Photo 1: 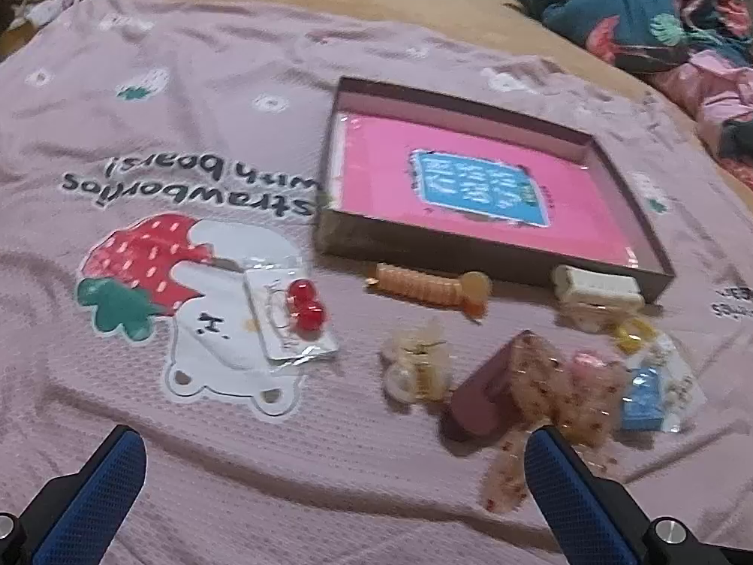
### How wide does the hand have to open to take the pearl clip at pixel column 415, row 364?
1.4 inches

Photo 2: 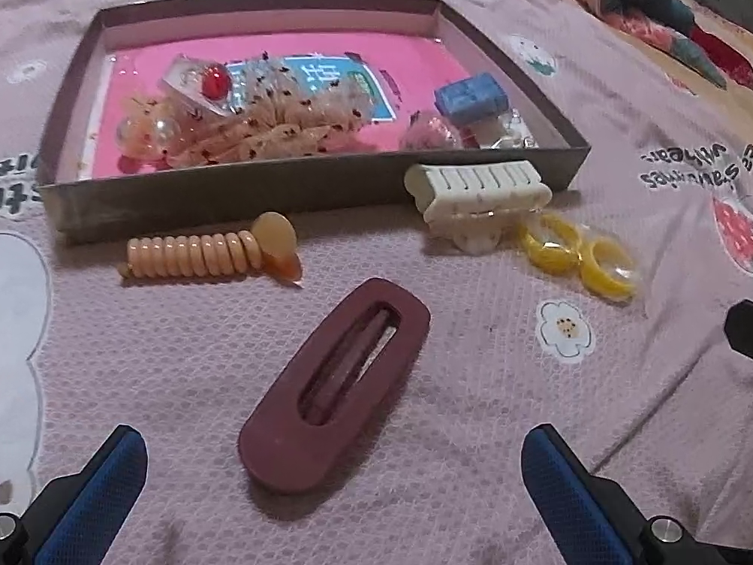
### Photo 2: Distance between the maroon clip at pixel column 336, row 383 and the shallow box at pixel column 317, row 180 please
3.9 inches

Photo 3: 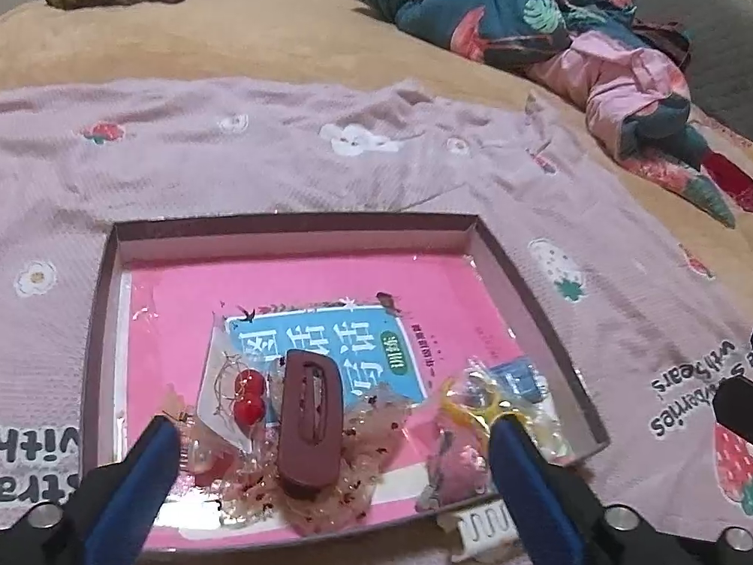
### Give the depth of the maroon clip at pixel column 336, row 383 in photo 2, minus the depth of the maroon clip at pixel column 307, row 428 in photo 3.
-3.1 inches

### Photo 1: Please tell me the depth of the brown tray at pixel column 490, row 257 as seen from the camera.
12.2 inches

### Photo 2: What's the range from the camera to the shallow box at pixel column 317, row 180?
8.2 inches

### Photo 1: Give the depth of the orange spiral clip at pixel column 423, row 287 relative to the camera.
11.7 inches

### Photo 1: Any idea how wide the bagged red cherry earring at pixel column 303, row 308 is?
1.5 inches

